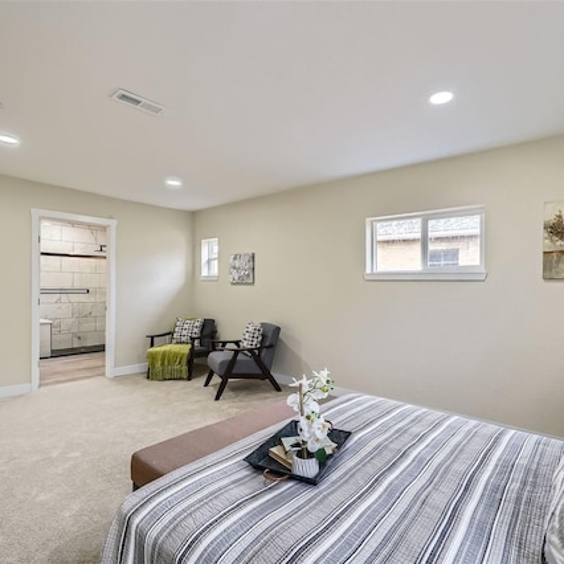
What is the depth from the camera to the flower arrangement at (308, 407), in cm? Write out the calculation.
Opposite edges: (312, 372), (316, 457)
True size parallel to the image plane ≈ 35.6 cm
Apparent size = √((316 − 312)² + (457 − 372)²) = 85 px
Focal length ≈ 340 px
Distance from the camera = focal length × true size / apparent size = 340 × 35.6 / 85 = 142.4 cm
